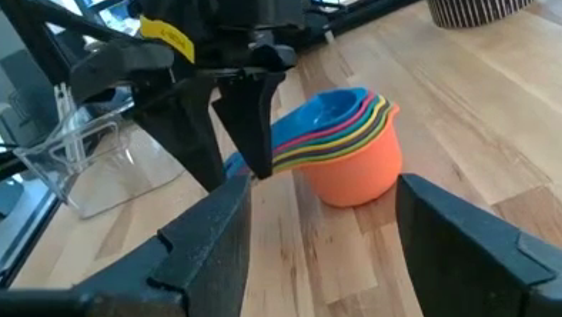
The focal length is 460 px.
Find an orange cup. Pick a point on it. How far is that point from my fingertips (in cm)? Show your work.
Where the fingertips would meet: at (330, 194), depth ≈ 10.9 cm
Orange cup: at (351, 179), depth ≈ 34.5 cm
Forward = object depth - fingertip depth = 34.5 - 10.9 = 23.6 cm
Right of the fingertips ≈ 3.8 cm
Down from the fingertips ≈ 2.9 cm
Distance = √(forward² + right² + down²) = √(23.6² + 3.8² + 2.9²) = 24.1 cm
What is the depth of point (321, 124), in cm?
35.3
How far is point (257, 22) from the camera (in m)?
0.28
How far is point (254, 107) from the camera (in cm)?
34.1
